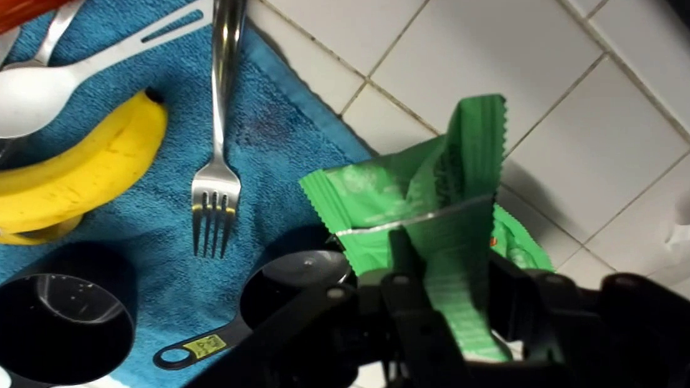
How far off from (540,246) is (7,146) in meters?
0.35

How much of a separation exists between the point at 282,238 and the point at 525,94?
0.608 ft

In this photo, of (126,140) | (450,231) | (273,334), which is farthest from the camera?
(126,140)

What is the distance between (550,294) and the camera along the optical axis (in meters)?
0.12

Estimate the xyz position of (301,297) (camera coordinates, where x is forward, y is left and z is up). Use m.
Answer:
(0.119, 0.011, -0.027)

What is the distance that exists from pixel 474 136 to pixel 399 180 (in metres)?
0.03

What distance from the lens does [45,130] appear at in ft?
0.88

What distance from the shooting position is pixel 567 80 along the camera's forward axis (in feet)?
0.94

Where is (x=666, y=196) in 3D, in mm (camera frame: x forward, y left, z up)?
(334, -238, -2)

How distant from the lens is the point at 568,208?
33.1 cm

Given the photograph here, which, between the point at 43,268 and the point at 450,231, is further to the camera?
the point at 43,268

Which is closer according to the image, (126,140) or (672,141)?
(126,140)

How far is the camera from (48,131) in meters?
0.27

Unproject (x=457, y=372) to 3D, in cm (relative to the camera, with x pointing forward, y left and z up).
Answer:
(8.3, -2.1, -3.3)

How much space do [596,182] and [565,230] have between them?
42 millimetres

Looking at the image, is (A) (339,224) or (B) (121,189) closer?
(A) (339,224)

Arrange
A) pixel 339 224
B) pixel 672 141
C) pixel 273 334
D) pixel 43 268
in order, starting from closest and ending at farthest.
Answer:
pixel 273 334
pixel 339 224
pixel 43 268
pixel 672 141

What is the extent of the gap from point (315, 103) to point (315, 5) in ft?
0.18

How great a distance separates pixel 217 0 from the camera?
0.802ft

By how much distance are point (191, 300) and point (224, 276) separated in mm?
37

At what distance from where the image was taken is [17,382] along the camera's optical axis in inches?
11.76

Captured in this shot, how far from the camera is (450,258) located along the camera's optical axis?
0.14 metres

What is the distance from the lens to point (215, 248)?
1.023 feet
